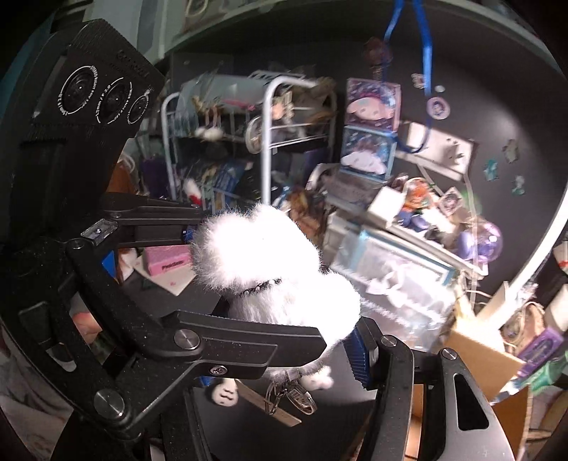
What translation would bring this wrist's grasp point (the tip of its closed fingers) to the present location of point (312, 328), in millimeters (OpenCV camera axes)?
(9, -6, -56)

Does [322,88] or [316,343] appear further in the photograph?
[322,88]

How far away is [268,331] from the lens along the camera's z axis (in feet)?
0.208

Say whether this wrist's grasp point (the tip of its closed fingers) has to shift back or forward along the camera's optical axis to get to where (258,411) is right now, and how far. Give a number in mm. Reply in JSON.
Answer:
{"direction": "forward", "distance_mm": 104}

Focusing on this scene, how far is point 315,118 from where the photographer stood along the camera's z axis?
0.397 meters

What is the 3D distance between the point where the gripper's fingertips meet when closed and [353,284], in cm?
24.8

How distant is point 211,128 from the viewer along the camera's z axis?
339 mm

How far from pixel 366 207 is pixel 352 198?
0.102 feet

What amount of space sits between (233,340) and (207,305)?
35.5 centimetres

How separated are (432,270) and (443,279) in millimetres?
28

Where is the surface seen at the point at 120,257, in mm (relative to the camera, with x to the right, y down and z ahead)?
(-380, 38, 407)

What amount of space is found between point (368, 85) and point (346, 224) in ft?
0.847

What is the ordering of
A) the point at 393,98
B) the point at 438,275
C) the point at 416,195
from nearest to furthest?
the point at 393,98, the point at 438,275, the point at 416,195

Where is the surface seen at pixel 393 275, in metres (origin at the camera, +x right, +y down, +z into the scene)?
(0.181, 0.056, 0.324)

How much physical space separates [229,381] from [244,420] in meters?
0.062

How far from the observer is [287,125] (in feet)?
1.137

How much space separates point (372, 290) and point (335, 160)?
337mm

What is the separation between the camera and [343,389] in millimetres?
261

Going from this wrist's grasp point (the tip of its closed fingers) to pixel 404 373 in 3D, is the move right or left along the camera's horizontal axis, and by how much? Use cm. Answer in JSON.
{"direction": "right", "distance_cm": 3.9}

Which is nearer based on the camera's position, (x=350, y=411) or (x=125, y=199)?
(x=125, y=199)

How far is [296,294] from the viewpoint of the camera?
85 millimetres

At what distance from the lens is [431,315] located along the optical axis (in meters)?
0.282

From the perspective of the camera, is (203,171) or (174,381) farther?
(203,171)

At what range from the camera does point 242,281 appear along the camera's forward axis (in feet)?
0.280

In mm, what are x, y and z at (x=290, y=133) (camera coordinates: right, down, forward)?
(13, -207, 380)

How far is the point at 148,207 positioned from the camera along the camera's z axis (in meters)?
0.116

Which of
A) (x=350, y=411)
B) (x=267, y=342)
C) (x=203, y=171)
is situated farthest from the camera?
(x=203, y=171)
